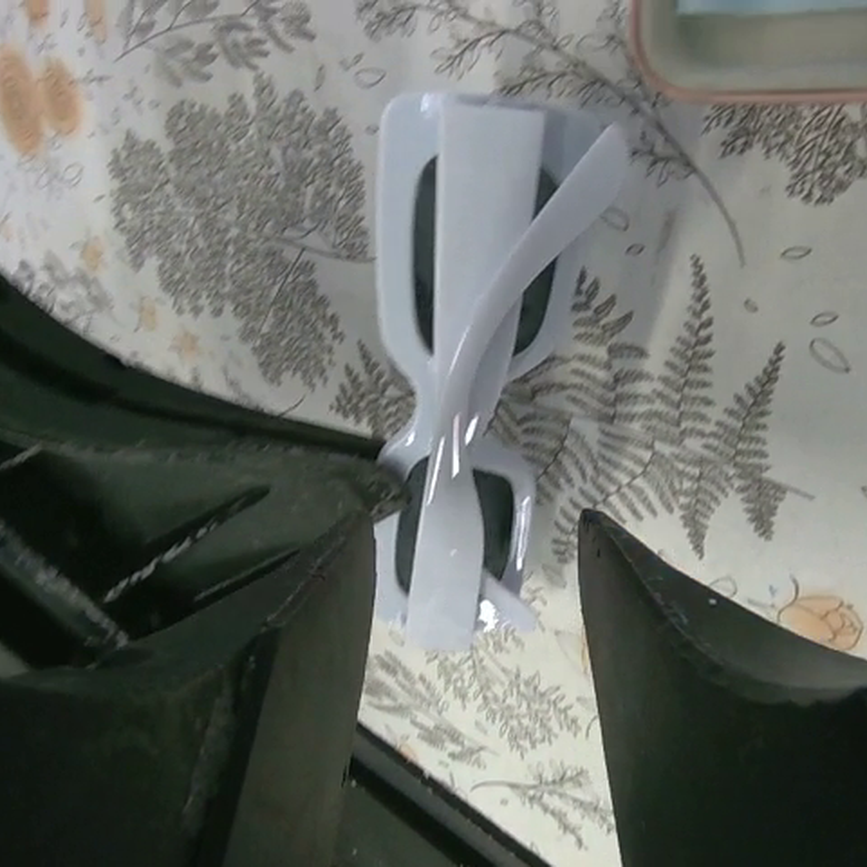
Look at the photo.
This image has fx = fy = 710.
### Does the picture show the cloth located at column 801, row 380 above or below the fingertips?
The cloth located at column 801, row 380 appears above the fingertips in the picture.

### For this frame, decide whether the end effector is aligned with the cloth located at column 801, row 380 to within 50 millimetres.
nope

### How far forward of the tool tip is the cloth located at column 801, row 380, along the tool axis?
Close to 32 millimetres.

